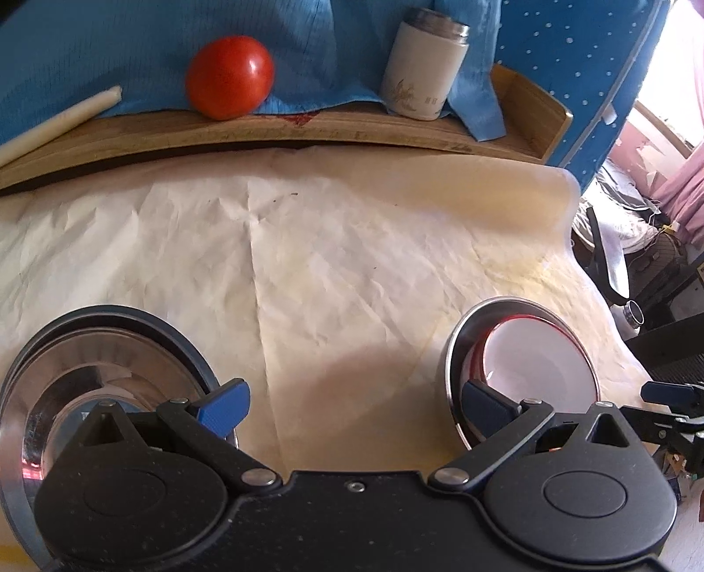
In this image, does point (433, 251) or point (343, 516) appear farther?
point (433, 251)

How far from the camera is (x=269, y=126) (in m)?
0.23

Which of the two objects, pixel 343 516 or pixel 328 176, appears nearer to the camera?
pixel 343 516

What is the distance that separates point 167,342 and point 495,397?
0.539 ft

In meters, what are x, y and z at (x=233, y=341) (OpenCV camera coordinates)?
(-0.078, 0.024, 0.199)

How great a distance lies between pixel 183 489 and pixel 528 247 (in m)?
0.37

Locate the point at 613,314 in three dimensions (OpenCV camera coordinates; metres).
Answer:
(0.684, 0.029, 0.674)

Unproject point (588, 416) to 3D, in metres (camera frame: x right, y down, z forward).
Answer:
(0.072, 0.035, 0.078)

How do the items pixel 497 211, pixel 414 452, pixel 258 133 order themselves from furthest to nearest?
pixel 497 211 > pixel 258 133 > pixel 414 452

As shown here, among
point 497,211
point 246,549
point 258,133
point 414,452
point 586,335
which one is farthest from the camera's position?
point 497,211

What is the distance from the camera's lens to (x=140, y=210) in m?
0.23

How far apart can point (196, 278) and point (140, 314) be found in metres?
0.06

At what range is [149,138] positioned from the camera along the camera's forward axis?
0.20 meters

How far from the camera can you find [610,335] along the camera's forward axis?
28.5 centimetres

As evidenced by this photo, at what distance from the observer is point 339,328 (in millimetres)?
223

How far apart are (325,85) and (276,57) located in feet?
0.20

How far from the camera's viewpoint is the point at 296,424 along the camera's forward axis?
18.0 cm

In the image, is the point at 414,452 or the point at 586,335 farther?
the point at 586,335

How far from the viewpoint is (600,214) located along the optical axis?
538 millimetres

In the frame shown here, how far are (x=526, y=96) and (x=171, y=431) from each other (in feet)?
1.52

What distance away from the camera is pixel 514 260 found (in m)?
0.30

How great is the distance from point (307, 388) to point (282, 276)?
8.5cm

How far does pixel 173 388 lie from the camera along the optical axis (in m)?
0.15
